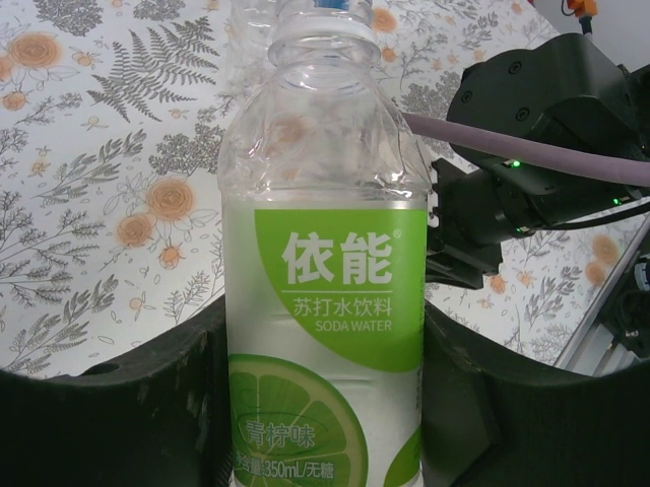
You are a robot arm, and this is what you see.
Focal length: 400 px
farther item, the point at x=438, y=331 vs the point at x=17, y=123 = point at x=17, y=123
farther item, the point at x=36, y=182 vs the point at x=383, y=398 = point at x=36, y=182
farther item, the point at x=44, y=304 vs the point at x=283, y=358 = point at x=44, y=304
sensor-to-point at x=347, y=214 distance (m) = 0.093
the point at x=347, y=214–the point at x=438, y=331 distance (m) = 0.036
